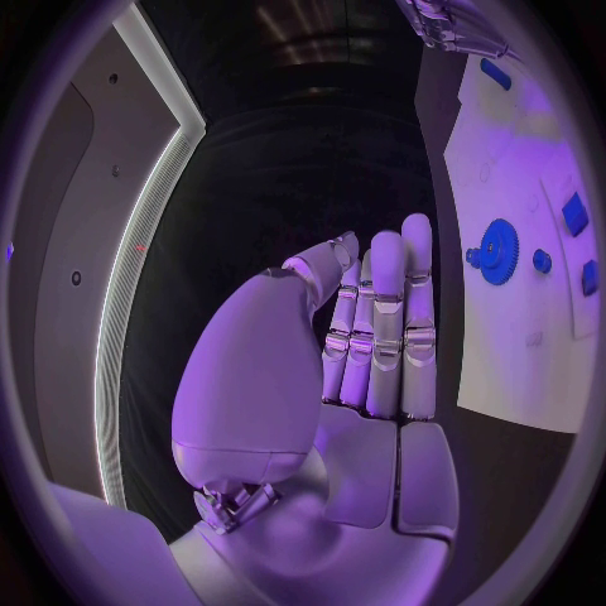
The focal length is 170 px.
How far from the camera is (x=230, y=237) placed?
2.750ft

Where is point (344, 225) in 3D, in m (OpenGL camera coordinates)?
(0.159, 0.261, -0.673)

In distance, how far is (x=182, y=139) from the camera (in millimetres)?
1107

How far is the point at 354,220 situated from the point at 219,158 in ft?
3.71

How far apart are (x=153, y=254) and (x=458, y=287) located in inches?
70.04

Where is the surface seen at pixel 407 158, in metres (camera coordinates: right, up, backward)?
(0.500, 0.574, -0.640)

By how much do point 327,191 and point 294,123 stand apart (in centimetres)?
57.3

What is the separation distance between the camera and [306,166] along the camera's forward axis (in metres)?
0.78

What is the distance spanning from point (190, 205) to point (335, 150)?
1.06 metres

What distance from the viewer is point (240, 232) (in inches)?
32.42

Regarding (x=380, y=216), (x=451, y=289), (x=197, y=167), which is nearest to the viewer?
(x=451, y=289)

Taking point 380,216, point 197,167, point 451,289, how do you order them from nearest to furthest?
point 451,289
point 380,216
point 197,167

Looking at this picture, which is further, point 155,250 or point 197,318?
point 155,250

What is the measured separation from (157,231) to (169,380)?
1061 mm

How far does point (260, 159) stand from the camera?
2.928 feet

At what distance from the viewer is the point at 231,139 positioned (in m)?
1.05

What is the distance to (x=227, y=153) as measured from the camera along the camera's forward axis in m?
1.02

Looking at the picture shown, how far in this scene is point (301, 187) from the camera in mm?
766

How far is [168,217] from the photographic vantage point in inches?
43.69

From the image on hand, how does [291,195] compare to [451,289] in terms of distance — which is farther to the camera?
[291,195]

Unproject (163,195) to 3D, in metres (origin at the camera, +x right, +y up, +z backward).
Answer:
(-1.298, 0.799, -1.129)

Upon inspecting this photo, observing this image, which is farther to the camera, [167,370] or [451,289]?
[167,370]

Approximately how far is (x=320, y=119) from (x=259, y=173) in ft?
1.56
